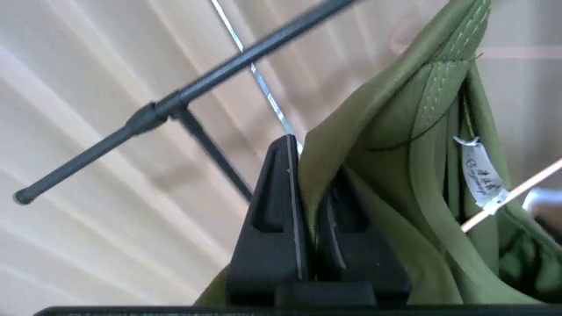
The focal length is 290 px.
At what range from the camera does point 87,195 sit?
74.8 cm

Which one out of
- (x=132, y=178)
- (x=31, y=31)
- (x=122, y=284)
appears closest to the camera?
(x=31, y=31)

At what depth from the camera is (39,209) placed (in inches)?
29.51

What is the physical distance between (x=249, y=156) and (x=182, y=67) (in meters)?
0.28

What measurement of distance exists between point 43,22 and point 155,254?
0.68 metres

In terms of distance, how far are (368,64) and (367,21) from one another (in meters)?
0.10

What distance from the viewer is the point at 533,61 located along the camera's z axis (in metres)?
0.74

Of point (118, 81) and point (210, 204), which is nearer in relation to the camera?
point (118, 81)

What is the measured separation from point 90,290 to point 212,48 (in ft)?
3.09

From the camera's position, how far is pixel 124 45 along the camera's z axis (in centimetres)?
57.2

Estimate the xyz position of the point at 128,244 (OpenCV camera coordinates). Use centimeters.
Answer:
(-45.2, 26.6, 86.5)

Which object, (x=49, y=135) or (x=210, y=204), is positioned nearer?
(x=49, y=135)

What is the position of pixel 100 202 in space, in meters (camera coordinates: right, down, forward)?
(-0.477, 0.123, 0.768)

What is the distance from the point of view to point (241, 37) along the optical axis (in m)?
0.59

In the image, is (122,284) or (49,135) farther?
(122,284)

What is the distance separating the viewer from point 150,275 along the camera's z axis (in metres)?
0.97

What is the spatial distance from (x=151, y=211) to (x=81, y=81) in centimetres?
38.3

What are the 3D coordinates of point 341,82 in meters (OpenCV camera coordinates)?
(0.152, -0.177, 0.685)

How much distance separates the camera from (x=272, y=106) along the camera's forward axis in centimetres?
68.1

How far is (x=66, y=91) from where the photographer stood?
598 mm

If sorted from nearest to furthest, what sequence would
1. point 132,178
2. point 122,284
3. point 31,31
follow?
point 31,31 → point 132,178 → point 122,284

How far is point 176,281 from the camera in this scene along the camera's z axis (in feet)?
3.32

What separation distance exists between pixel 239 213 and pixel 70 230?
1.557 ft
